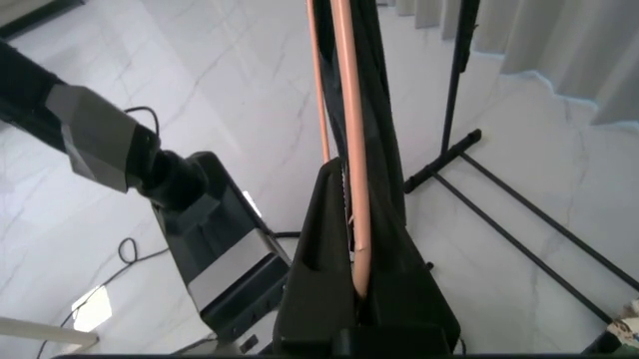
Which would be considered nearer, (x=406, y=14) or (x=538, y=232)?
(x=538, y=232)

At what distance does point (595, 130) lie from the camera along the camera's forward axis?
3.963 ft

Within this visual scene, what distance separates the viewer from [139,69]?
215.3 centimetres

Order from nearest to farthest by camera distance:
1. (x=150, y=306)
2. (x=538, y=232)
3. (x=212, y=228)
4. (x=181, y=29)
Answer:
(x=212, y=228)
(x=538, y=232)
(x=150, y=306)
(x=181, y=29)

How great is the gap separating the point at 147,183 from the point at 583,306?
1.188 metres

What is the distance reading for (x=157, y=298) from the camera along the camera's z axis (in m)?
1.218

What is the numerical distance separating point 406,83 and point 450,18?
387 mm

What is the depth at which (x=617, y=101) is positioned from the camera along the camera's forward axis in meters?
1.127

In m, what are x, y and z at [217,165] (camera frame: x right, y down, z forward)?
(-0.179, -0.025, 0.581)

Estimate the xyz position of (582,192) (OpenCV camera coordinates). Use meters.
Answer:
(0.925, 0.049, 1.103)

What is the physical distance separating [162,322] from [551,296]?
130.1 centimetres

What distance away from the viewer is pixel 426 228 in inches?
45.65

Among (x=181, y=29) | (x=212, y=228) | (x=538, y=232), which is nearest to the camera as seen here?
(x=212, y=228)

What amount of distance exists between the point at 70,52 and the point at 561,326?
11.282 ft

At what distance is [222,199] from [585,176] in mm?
1262

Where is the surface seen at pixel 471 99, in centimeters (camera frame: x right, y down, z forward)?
(68.7, -35.3, 141.8)

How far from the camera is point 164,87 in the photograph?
1971 mm

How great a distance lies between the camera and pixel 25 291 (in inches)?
55.82

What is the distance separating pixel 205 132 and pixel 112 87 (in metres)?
0.963

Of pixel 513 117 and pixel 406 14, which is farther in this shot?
pixel 406 14

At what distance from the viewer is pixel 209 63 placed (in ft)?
6.537

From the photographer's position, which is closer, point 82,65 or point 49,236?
point 49,236

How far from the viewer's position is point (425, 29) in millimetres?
1712
